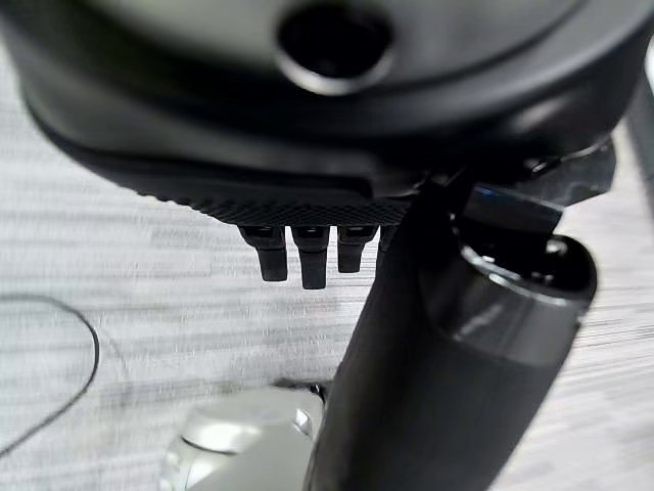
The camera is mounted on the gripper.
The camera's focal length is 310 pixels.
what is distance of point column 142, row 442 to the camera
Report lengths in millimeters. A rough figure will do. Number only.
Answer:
546
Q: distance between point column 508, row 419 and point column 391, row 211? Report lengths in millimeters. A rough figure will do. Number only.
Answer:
54
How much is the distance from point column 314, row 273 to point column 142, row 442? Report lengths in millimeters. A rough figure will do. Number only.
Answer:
577
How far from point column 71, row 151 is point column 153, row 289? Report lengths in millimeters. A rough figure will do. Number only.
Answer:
643
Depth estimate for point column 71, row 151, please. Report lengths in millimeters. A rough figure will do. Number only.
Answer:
65
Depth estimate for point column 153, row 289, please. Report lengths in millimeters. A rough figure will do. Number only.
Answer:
617
